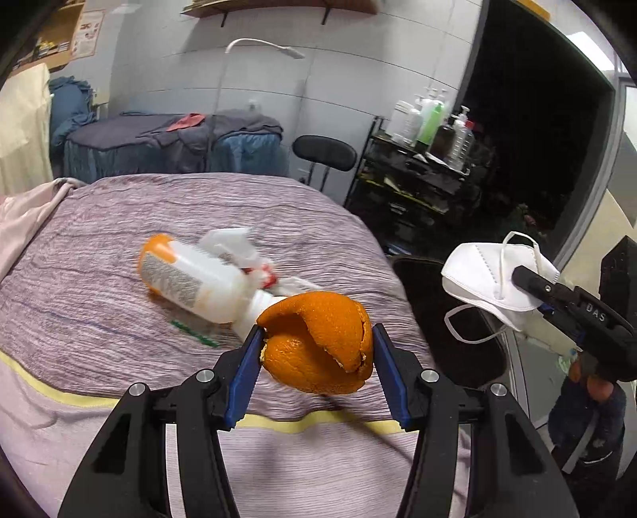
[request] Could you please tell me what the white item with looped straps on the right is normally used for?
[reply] Covering the nose and mouth
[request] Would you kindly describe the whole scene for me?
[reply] A dark two-fingered gripper holds a piece of orange peel above a bed covered with a striped, greyish-purple cloth, where a white bottle and some crumpled plastic are lying. On the right, a second gripper holds a white face mask near a dark bin. Behind them are a cart of bottles, a black stool, another covered bed and a white tiled wall.
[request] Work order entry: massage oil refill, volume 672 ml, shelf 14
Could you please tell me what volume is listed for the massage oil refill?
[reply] 672 ml
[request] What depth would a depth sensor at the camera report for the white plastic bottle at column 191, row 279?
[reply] From the viewpoint of this photo, the white plastic bottle at column 191, row 279 is 8.0 inches away.
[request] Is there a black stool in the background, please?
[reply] Yes, there is
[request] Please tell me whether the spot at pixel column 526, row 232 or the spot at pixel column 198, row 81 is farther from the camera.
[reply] Checking the spot at pixel column 526, row 232 against the spot at pixel column 198, row 81, the farther from the camera turns out to be the spot at pixel column 526, row 232.
